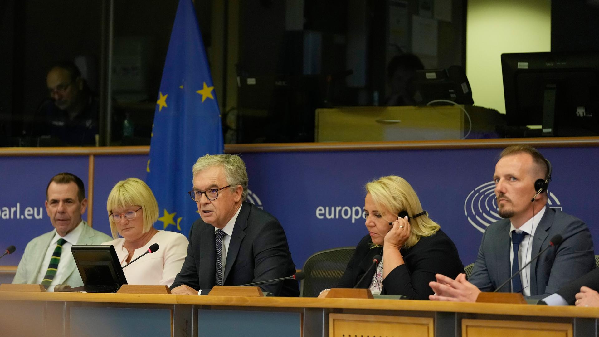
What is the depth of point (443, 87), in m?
9.500
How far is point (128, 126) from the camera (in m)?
11.672
